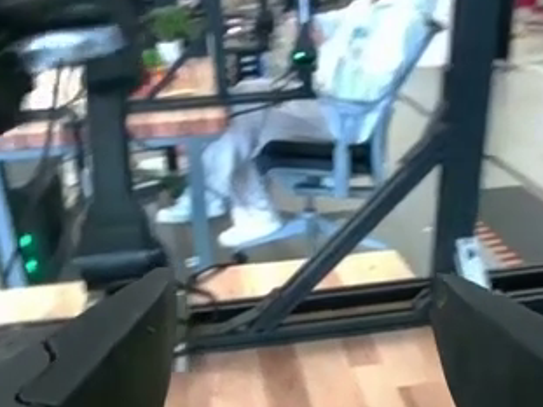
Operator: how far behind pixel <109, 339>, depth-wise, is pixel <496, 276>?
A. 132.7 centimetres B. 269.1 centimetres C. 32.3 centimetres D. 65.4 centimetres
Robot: D. 65.4 centimetres
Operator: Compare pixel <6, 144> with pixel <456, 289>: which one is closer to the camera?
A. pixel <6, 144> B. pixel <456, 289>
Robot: B. pixel <456, 289>
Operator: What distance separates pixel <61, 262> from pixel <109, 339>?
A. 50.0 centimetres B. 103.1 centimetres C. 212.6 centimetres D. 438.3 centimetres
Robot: C. 212.6 centimetres
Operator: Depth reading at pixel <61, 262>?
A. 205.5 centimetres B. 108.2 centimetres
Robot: A. 205.5 centimetres
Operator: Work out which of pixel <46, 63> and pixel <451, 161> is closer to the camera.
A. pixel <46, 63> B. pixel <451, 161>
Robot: A. pixel <46, 63>
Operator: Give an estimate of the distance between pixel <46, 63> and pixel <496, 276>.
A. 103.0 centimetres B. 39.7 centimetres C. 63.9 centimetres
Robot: C. 63.9 centimetres
